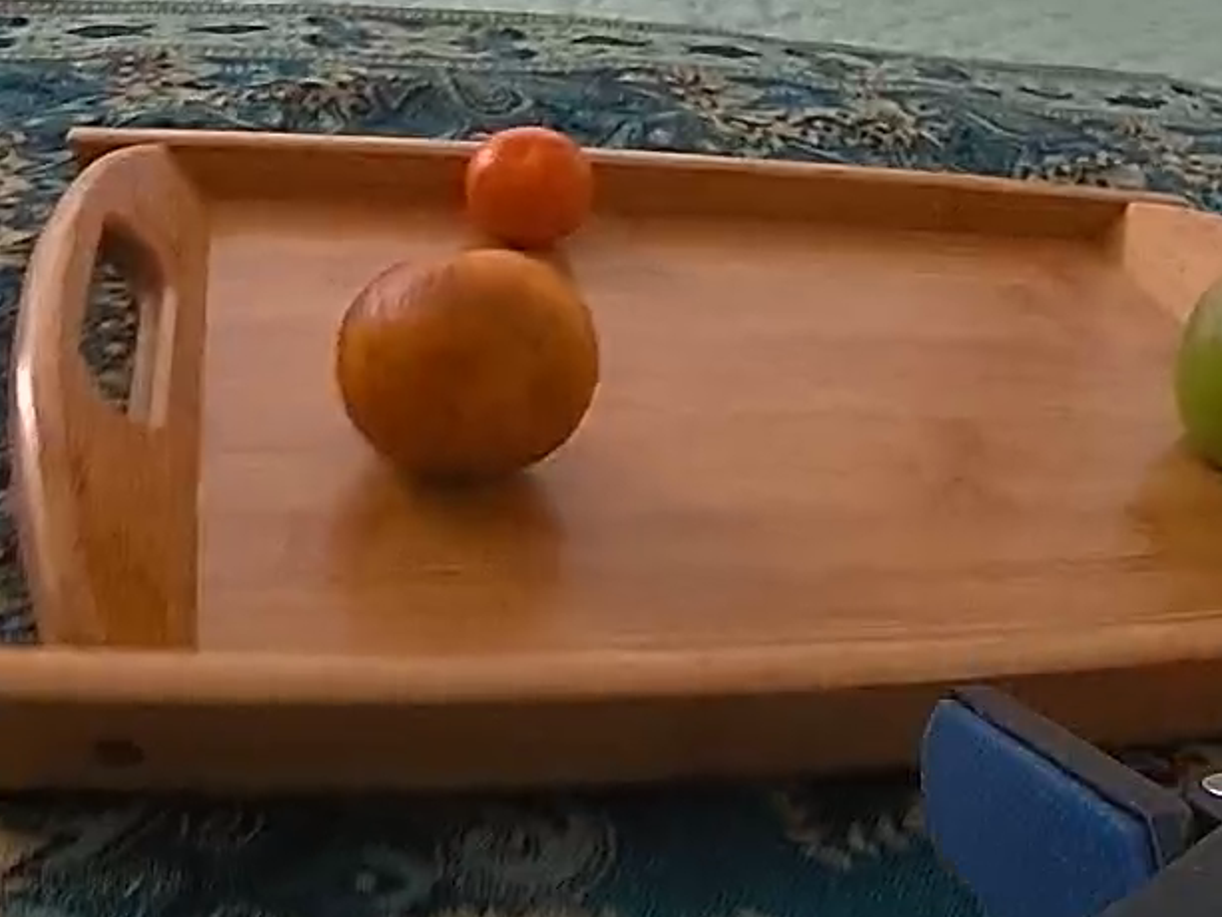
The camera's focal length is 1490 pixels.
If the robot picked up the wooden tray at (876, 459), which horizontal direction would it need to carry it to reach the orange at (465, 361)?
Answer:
left
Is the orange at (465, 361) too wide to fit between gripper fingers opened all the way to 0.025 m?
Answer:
yes
